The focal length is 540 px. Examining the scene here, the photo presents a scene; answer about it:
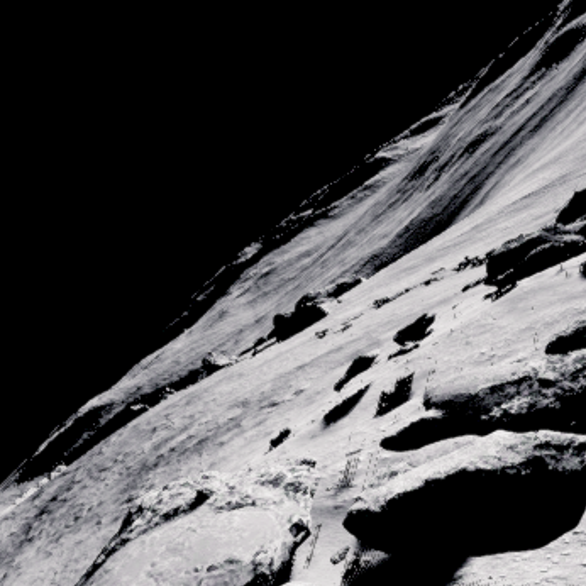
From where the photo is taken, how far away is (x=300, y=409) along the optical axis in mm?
15792

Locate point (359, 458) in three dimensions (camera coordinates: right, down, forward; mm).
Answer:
(671, 1650, 5201)

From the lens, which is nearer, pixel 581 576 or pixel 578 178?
pixel 581 576

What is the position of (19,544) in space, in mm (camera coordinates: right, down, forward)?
(-18912, 17727, 38669)

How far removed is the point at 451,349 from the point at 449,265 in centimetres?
3279

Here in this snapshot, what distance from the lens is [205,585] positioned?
288 centimetres

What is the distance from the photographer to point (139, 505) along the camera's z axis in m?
4.73

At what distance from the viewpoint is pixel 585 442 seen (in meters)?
2.63

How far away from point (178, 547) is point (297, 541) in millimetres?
731

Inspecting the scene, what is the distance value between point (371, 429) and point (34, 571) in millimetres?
22815

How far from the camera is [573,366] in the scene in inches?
155

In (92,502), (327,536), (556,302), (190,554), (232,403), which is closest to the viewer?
(190,554)

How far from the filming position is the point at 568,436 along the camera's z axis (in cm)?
272

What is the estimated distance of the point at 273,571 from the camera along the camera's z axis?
302cm

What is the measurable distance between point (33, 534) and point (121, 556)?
4066cm

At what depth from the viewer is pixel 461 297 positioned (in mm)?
18270

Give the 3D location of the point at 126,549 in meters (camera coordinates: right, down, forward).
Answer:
(-1.17, 1.83, 3.82)

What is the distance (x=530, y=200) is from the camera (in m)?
49.3

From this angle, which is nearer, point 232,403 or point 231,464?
point 231,464

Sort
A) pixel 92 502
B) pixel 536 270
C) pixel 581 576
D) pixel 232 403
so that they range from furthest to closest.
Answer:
pixel 92 502, pixel 232 403, pixel 536 270, pixel 581 576

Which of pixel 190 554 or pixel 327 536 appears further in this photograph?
pixel 327 536

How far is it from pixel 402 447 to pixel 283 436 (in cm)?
580

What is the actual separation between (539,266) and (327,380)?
330 inches
